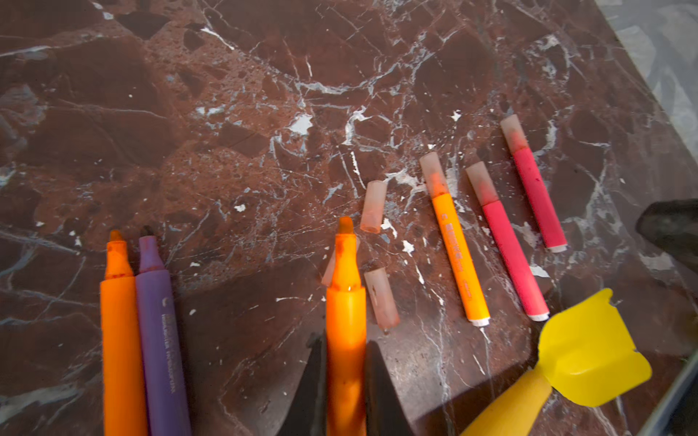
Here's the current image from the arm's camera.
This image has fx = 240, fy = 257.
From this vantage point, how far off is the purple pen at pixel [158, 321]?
0.128 meters.

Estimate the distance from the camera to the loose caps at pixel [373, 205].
0.183 meters.

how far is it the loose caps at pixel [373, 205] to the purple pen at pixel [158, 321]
0.143 meters.

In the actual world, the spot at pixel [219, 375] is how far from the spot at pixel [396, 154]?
0.194 meters.

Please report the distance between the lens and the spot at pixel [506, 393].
0.178 meters.

